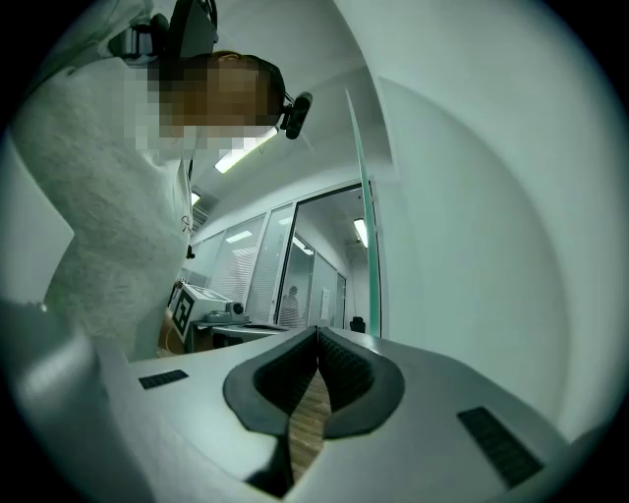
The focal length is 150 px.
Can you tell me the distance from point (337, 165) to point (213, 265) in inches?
96.22

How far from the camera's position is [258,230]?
1911 mm

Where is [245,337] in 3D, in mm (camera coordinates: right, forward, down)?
(-71, 129, 85)

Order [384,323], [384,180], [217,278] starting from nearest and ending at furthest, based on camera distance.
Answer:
1. [384,323]
2. [384,180]
3. [217,278]

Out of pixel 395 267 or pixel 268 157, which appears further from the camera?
pixel 268 157

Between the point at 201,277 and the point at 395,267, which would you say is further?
the point at 201,277

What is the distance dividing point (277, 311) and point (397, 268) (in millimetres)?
1015

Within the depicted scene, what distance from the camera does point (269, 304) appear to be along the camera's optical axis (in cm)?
127.9

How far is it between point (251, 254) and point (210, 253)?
139.2cm

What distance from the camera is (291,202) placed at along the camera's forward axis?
1.78 metres

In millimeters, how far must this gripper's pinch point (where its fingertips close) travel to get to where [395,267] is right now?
946

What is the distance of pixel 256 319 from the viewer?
128.1 centimetres

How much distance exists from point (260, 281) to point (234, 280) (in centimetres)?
52.7

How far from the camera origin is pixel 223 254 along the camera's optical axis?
2167 millimetres

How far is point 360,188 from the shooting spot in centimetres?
135.0

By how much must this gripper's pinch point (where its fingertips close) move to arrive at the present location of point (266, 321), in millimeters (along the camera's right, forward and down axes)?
(-428, 1104, 561)

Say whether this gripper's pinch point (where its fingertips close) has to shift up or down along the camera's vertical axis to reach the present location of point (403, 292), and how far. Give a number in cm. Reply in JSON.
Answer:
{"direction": "down", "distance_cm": 18.7}

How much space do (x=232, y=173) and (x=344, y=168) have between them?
280.4 cm

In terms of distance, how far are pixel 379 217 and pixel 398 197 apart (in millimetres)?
246

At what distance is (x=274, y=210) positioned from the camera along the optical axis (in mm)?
1920

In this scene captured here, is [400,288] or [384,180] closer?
[400,288]

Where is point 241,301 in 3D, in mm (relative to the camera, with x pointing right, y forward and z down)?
(-825, 1496, 537)

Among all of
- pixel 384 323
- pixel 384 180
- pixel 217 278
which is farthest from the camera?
pixel 217 278

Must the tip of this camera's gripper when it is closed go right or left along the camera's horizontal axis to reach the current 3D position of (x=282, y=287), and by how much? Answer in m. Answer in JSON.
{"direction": "left", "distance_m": 0.296}

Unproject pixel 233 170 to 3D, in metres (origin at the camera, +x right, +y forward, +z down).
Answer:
(-1.892, 2.888, -1.892)

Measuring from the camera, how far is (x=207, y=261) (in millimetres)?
2412

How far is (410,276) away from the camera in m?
0.82
